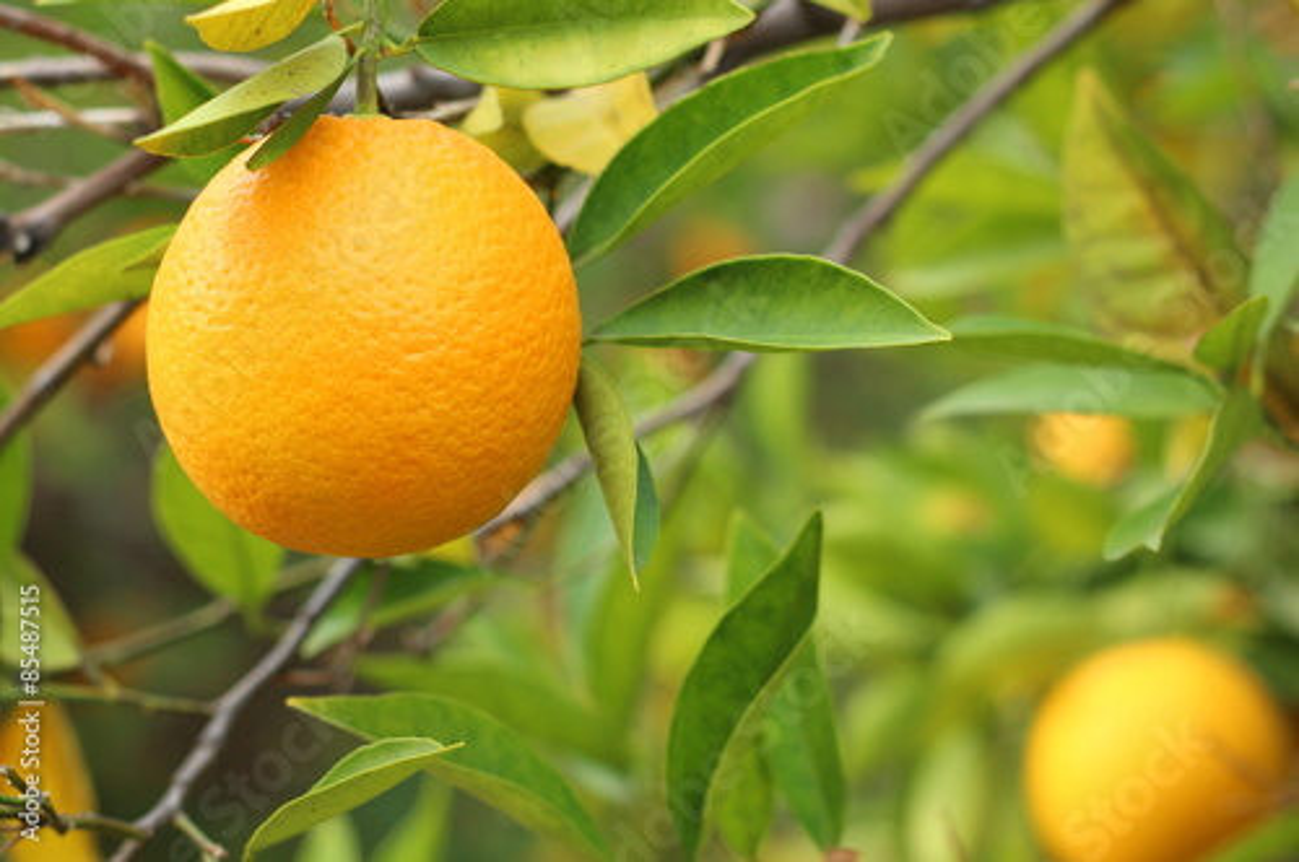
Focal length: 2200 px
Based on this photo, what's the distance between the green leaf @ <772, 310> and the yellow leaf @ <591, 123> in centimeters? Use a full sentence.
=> A straight line from the green leaf @ <772, 310> to the yellow leaf @ <591, 123> would be 6.0 cm long.
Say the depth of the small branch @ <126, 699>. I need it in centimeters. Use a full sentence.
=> In this image, the depth of the small branch @ <126, 699> is roughly 49.4 cm.
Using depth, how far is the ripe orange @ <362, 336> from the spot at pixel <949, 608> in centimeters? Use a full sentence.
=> The vector from the ripe orange @ <362, 336> to the spot at pixel <949, 608> has a length of 35.6 cm.
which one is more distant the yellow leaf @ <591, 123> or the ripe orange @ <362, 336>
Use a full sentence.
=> Comparing how far the yellow leaf @ <591, 123> and the ripe orange @ <362, 336> are from the camera, the farther is the yellow leaf.
